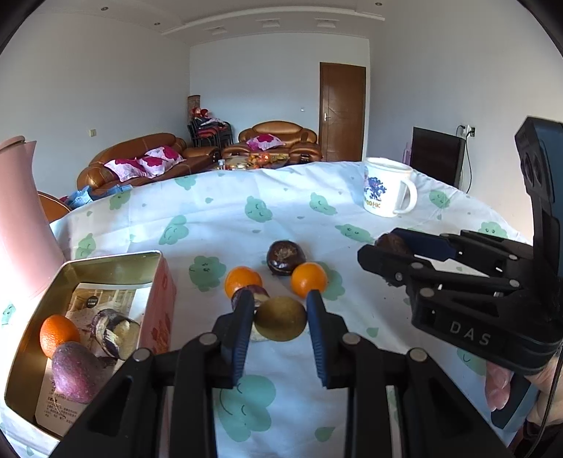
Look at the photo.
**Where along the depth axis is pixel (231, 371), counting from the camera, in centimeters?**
6.3

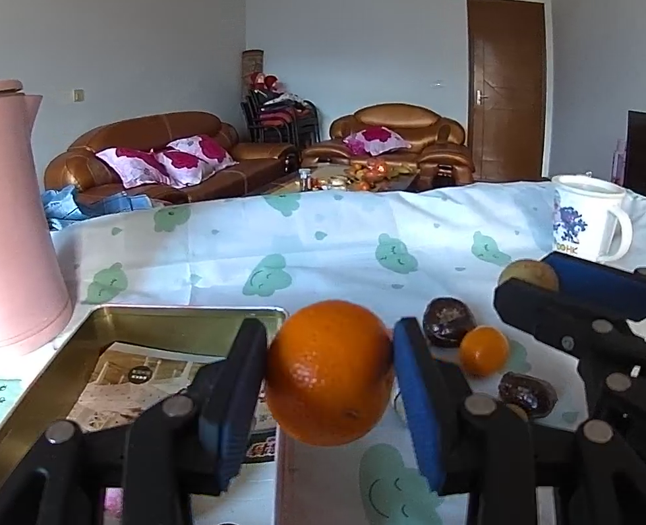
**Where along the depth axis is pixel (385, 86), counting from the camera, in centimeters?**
403.2

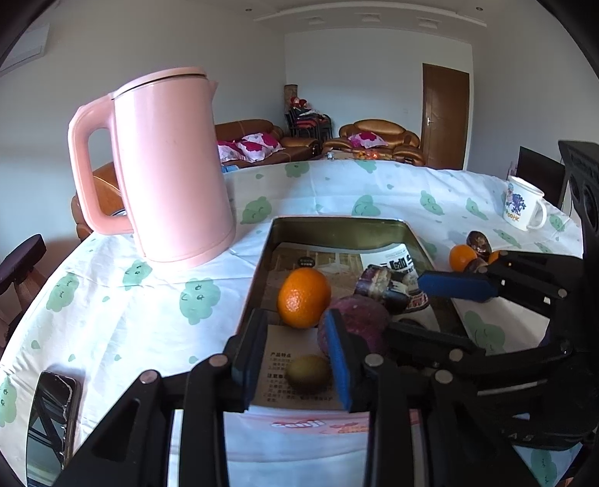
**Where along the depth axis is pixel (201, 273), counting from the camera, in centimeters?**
24.6

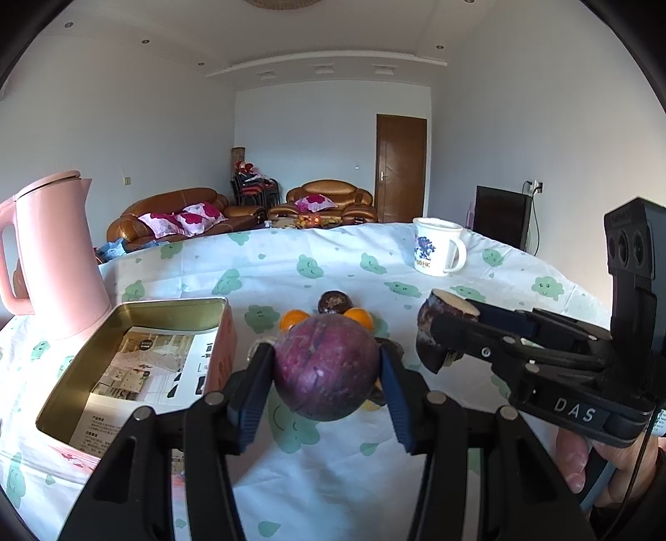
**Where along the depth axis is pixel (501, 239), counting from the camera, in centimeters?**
141.4

